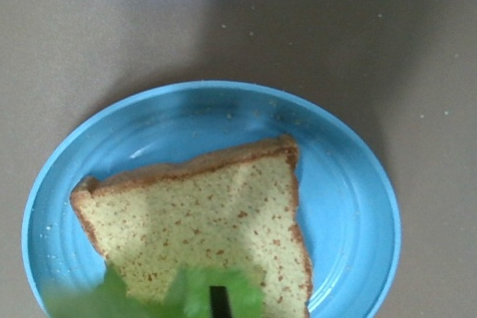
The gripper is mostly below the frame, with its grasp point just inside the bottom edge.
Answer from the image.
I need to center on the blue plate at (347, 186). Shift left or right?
right
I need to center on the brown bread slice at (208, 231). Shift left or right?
right
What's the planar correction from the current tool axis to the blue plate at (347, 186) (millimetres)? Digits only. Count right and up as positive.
[94, 45]
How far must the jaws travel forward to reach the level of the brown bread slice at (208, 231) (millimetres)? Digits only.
34
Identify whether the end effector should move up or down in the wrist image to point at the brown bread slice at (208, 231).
up
